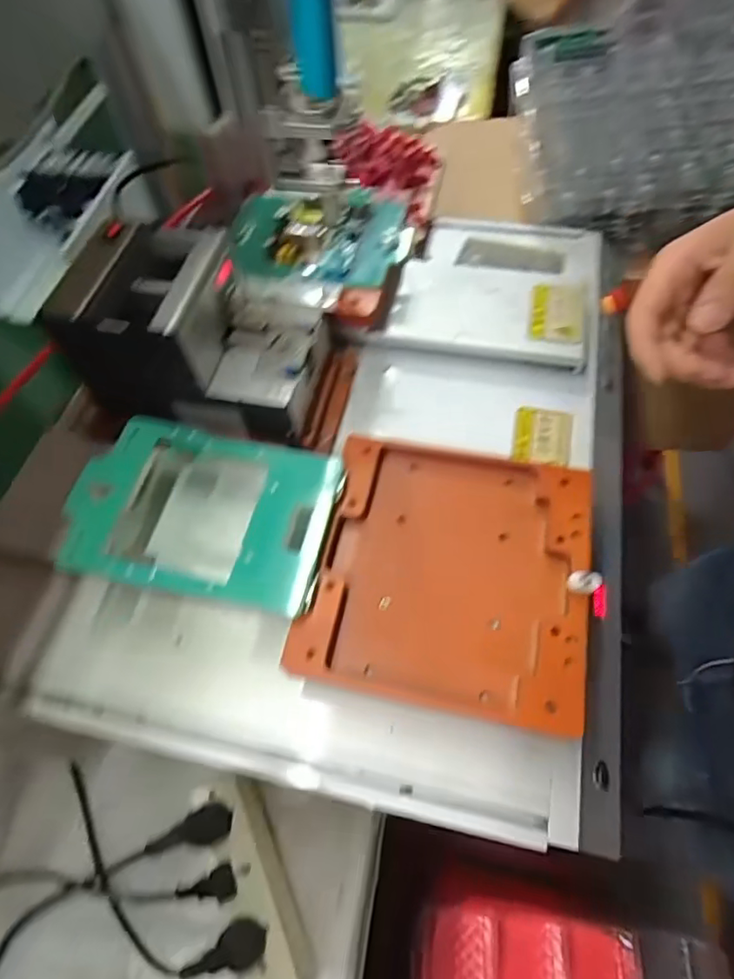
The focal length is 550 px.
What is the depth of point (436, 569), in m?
0.40
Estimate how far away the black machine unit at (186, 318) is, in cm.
49.3
